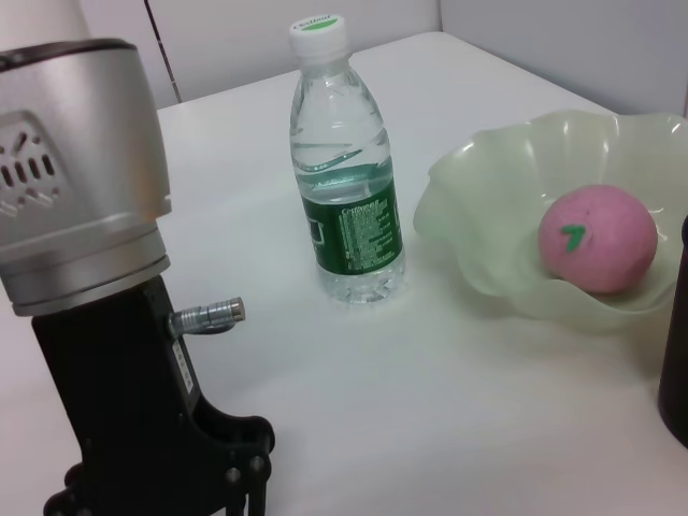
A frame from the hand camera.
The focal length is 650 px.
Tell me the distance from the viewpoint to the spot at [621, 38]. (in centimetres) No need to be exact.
57
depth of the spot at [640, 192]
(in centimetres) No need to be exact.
46
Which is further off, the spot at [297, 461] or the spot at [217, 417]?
spot at [297, 461]
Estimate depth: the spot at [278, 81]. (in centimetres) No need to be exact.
80
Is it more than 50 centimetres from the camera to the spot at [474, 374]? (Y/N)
N.
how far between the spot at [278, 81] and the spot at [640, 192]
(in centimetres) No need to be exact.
48
